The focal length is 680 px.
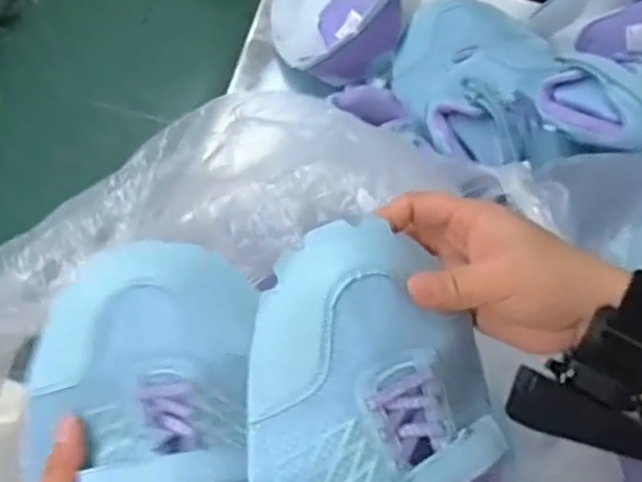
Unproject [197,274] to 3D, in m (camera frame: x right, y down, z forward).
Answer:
(-0.066, 0.018, 0.358)

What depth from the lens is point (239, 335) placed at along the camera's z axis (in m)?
0.36

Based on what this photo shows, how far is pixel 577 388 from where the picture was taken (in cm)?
38.1

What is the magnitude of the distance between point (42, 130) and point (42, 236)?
0.32 metres

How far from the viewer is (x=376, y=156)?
1.475 ft

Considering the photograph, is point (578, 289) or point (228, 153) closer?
point (578, 289)

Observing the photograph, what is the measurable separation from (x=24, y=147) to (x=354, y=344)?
564 millimetres

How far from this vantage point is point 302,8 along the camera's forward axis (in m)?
0.80

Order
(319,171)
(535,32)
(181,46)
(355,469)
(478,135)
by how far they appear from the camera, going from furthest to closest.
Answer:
1. (181,46)
2. (535,32)
3. (478,135)
4. (319,171)
5. (355,469)

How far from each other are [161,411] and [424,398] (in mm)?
136

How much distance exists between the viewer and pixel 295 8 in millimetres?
801

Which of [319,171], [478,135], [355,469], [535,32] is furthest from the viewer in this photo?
[535,32]

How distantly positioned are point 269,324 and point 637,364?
0.18 metres

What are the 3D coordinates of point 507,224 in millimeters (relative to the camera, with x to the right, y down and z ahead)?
(94, -9, 367)

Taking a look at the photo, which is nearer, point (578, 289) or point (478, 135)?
point (578, 289)

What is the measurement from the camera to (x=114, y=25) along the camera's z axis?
818 millimetres

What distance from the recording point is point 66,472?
1.152 feet

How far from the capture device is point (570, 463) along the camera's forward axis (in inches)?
16.91

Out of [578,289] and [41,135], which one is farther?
[41,135]

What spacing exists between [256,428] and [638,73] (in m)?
0.42

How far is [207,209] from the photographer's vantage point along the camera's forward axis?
1.452 ft

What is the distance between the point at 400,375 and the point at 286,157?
0.18m

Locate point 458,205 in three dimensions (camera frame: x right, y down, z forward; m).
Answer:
(0.071, -0.020, 0.372)
